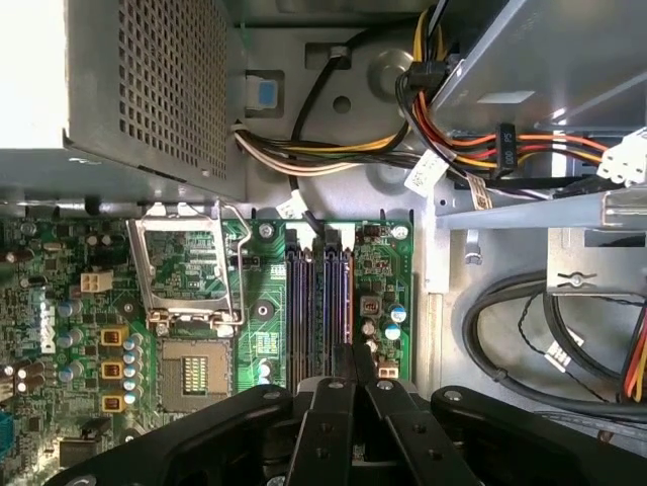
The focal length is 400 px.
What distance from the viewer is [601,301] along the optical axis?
0.225m

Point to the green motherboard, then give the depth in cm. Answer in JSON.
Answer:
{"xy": [264, 334], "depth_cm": 22.0}

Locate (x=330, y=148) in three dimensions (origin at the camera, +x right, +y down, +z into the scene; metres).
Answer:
(0.003, -0.053, 0.215)

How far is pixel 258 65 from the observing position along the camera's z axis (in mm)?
223

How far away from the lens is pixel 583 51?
11.4 centimetres

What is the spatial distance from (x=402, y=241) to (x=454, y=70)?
0.095 metres

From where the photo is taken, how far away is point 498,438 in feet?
0.312

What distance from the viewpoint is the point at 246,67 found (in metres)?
0.221

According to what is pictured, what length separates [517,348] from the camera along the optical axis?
9.10 inches

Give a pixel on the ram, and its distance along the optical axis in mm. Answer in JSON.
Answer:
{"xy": [335, 294], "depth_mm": 212}

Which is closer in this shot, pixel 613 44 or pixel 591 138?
pixel 613 44

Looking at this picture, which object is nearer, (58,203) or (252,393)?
(252,393)

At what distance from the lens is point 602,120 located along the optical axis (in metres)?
0.185

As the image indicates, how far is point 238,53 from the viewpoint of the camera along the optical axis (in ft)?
0.672

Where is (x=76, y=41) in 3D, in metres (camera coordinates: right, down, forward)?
(-0.048, -0.040, 0.076)

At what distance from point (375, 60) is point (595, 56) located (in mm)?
126

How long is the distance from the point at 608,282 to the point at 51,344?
0.284 meters

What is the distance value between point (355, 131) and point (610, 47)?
0.128m

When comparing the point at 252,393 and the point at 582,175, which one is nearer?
the point at 252,393
